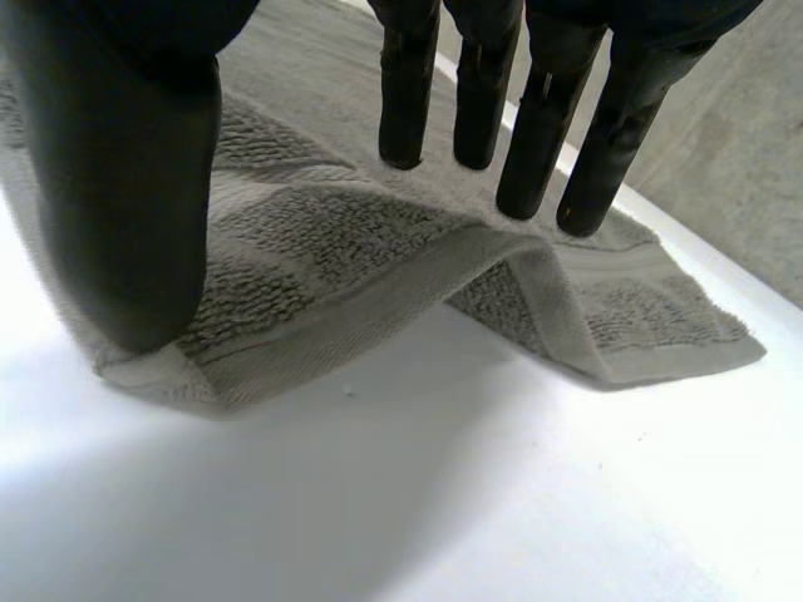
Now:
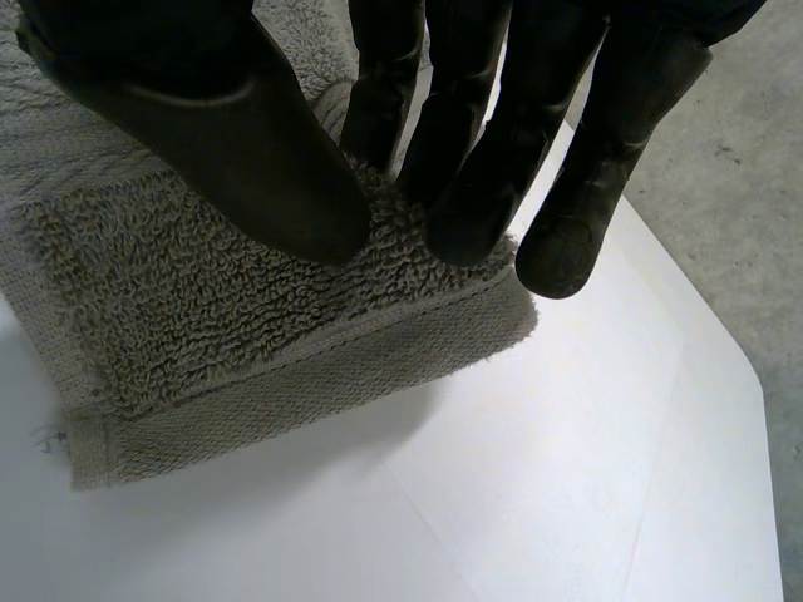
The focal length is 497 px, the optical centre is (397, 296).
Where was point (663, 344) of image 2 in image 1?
out of view
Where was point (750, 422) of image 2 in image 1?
out of view
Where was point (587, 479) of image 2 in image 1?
out of view
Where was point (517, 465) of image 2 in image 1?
out of view
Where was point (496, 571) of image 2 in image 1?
out of view
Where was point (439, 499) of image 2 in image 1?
out of view
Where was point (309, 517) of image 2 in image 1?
out of view
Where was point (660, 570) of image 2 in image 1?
out of view
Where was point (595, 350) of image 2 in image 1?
out of view
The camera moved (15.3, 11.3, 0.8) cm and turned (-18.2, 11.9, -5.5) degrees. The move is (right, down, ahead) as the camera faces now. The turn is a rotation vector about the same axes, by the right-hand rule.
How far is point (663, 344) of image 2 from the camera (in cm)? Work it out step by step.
Same point in image 1: out of view, so can't triangulate
Depth by eye ≈ 41.5 cm
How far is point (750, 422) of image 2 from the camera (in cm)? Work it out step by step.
Same point in image 1: out of view, so can't triangulate
Depth by eye ≈ 48.0 cm
